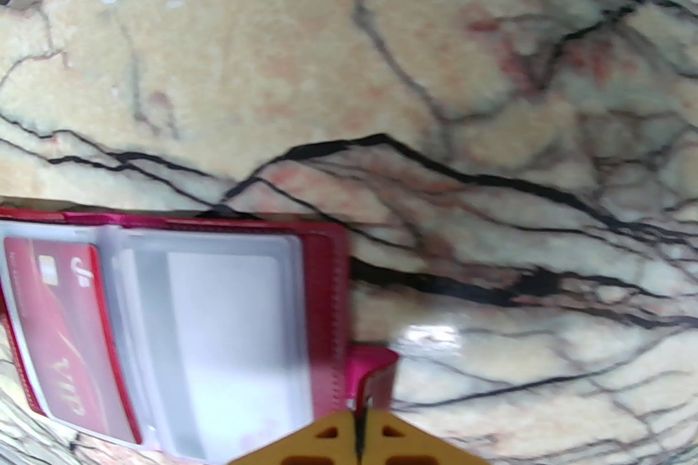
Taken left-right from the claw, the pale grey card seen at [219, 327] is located 5 cm to the left.
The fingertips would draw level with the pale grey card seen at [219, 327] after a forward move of 3 cm.
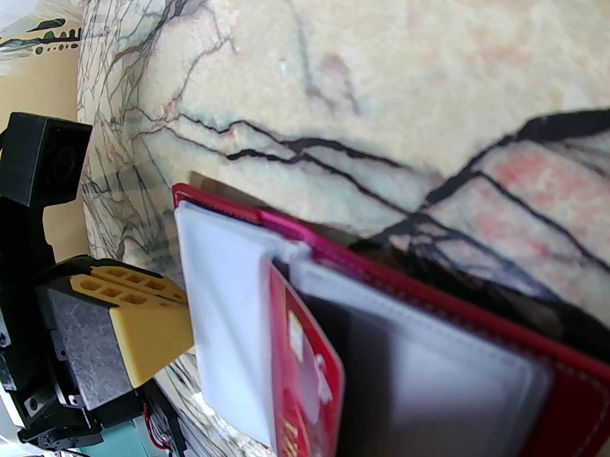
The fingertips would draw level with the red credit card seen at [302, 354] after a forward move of 1 cm.
